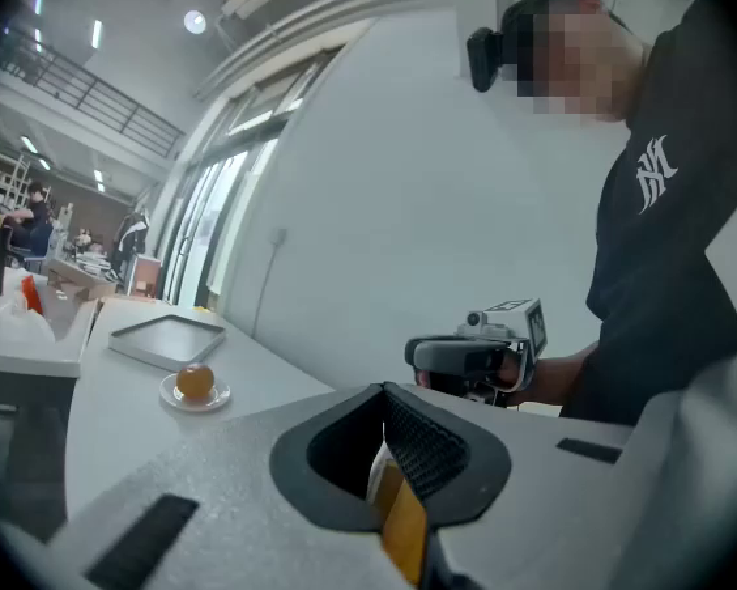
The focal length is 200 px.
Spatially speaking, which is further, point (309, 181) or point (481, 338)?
point (309, 181)

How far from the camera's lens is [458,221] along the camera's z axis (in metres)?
0.650

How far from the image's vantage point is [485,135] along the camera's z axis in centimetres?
62.5

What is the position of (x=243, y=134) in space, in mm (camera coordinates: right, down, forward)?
(-1598, -2007, 1815)

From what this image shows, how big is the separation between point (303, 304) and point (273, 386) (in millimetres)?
423

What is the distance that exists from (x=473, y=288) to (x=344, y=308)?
0.486 metres

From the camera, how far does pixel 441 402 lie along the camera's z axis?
0.272 feet

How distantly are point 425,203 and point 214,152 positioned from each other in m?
3.291

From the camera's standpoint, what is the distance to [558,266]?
50.0 cm

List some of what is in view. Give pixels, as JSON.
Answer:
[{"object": "food", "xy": [195, 380]}]

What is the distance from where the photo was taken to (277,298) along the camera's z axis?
3.051ft

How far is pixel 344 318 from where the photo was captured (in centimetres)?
78.0

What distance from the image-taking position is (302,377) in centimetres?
61.5

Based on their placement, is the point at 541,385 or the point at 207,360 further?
the point at 207,360

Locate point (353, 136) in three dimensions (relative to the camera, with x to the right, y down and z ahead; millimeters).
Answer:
(-87, -855, 887)

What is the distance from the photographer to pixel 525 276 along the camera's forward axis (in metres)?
0.545

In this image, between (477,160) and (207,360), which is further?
(477,160)

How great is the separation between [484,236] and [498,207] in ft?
0.430
